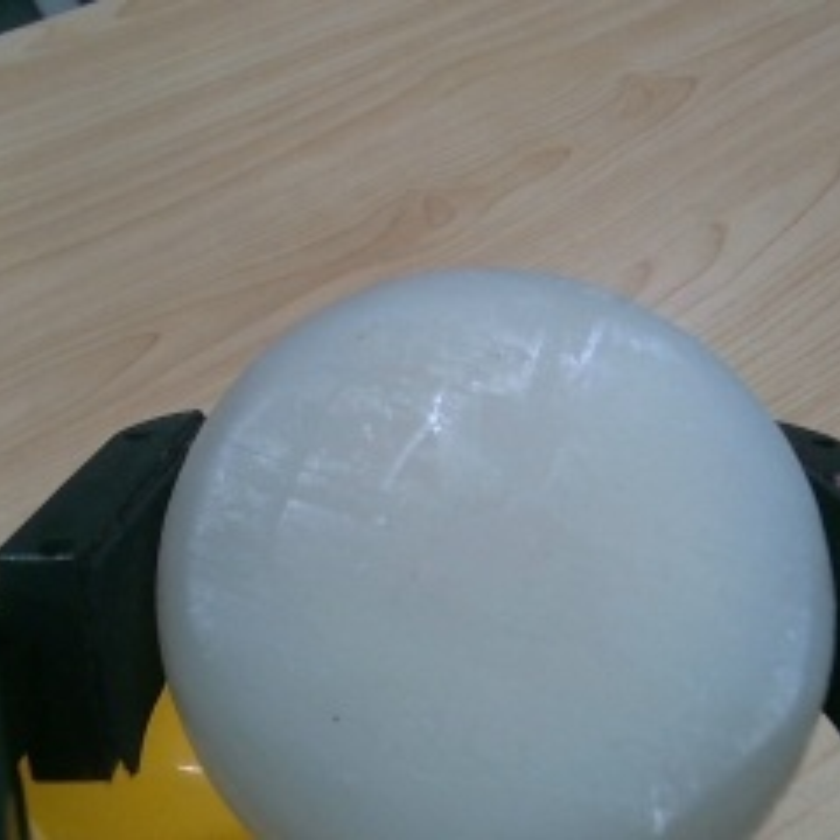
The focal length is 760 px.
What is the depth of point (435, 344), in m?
0.075
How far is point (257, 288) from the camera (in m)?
0.249
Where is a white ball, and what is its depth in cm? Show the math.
Position in the image: (498, 603)
Edges: (162, 554), (824, 554)
Span in the image = 824 - 162 = 662 px
Real span ≈ 6.4 cm
Depth = focal length × real span / span in the image = 760 × 6.4 / 662 = 7.3 cm
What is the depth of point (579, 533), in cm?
6.9
